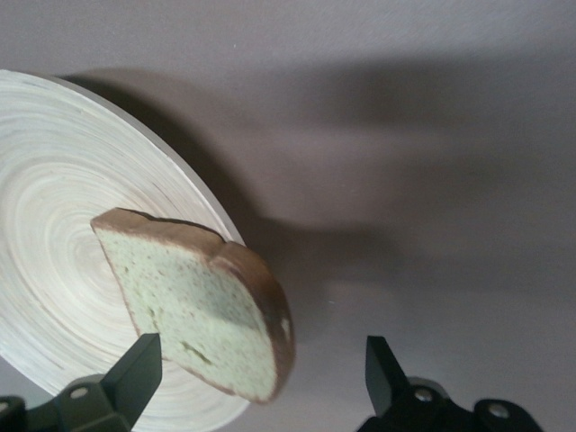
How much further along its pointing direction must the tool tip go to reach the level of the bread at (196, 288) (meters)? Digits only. 0.034
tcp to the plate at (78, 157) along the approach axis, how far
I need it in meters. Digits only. 0.073
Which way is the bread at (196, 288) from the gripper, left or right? left
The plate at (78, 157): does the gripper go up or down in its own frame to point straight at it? up
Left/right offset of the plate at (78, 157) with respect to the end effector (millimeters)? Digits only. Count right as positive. -126
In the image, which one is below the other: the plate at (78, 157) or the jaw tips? the jaw tips
